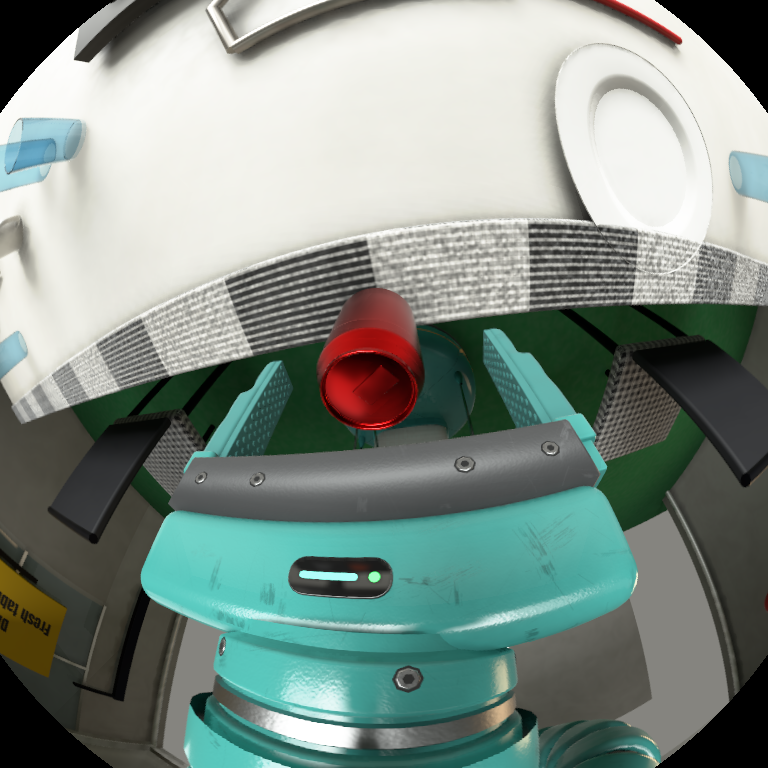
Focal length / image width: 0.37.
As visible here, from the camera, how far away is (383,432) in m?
1.037

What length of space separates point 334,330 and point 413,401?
0.214ft

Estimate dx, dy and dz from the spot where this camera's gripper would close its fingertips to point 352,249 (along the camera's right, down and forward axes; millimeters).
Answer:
(-24, -93, 52)

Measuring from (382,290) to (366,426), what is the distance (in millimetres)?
110

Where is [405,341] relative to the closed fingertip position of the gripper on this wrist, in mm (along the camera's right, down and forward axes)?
(13, -10, 2)

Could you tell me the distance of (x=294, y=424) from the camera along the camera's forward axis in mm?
1353

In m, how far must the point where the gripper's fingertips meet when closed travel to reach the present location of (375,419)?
0.039

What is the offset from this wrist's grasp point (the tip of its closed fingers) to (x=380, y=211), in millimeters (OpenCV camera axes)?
(-2, -128, 49)

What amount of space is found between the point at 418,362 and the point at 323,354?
54 millimetres

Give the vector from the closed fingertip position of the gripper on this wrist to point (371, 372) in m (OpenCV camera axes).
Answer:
(-0.006, 0.007, -0.001)

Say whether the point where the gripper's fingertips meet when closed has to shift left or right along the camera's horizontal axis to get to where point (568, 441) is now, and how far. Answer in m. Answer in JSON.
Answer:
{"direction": "right", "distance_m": 0.045}

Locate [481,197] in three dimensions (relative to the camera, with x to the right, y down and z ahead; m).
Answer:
(0.081, -0.155, 0.190)

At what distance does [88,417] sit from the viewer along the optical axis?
1.465m

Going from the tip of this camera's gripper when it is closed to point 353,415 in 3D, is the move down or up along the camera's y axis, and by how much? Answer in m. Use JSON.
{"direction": "down", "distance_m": 0.032}

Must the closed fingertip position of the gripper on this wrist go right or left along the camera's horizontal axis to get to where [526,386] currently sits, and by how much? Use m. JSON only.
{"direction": "right", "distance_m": 0.054}

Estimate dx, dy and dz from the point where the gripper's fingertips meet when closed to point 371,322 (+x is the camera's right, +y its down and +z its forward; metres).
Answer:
(-0.006, -0.022, 0.006)

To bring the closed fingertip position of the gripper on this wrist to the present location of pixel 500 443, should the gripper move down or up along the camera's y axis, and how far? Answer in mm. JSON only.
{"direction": "down", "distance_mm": 27}

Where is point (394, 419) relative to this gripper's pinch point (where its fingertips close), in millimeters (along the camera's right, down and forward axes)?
(7, 34, 18)

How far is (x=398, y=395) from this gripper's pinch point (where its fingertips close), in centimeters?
2.3

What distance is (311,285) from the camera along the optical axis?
22.1 cm
